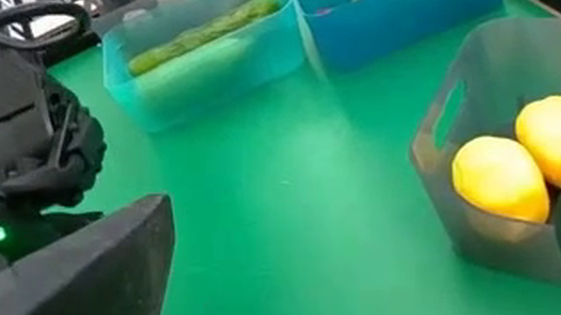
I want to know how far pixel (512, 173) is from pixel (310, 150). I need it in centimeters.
~19.0 cm

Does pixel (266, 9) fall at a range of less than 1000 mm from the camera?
yes

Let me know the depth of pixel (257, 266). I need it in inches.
About 16.2 in from the camera.

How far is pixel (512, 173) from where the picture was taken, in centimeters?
Pixel (512, 173) sits about 32.0 cm away.

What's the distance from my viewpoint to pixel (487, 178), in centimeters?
Looks like 32.1 cm.

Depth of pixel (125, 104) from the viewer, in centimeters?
54.6 cm from the camera.

